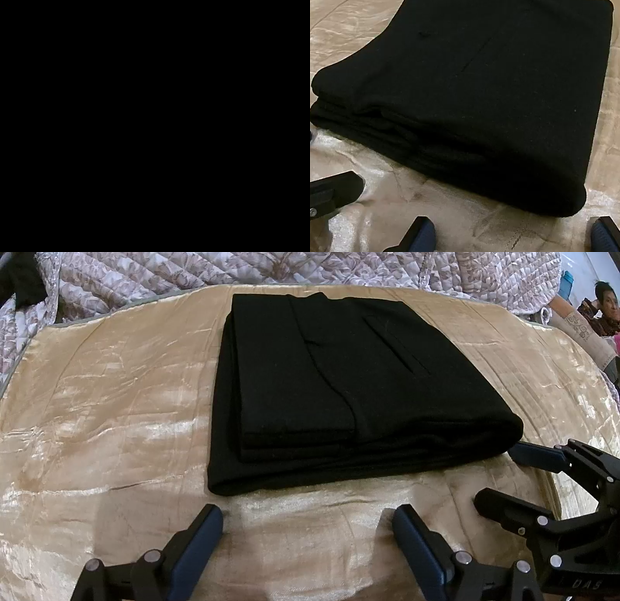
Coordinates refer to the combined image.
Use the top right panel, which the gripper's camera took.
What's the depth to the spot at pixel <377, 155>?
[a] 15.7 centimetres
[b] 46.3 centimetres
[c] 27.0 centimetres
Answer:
a
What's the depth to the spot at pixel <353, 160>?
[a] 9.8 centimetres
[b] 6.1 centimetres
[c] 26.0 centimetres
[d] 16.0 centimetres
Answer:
d
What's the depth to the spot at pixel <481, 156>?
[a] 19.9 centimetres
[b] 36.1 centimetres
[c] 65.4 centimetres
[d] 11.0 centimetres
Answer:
d
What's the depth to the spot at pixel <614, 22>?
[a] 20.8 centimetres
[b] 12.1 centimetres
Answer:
a
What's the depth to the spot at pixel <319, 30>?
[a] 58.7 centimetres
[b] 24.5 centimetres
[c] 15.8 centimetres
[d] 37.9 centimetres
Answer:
d
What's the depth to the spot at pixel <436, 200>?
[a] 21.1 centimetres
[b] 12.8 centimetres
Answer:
b
